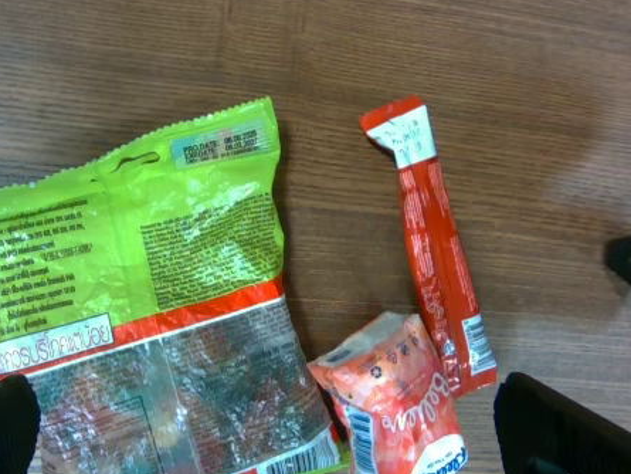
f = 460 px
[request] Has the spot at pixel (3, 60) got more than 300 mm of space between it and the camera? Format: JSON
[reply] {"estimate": false}
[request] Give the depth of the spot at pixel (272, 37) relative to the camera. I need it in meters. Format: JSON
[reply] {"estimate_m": 0.221}
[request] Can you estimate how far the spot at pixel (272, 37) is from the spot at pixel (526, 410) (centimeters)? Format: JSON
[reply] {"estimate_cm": 19.4}
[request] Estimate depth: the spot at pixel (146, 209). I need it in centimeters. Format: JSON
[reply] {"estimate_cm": 18.5}
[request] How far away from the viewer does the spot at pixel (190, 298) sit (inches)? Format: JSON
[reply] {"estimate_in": 7.3}
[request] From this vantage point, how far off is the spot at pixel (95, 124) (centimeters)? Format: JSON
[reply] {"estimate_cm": 20.0}
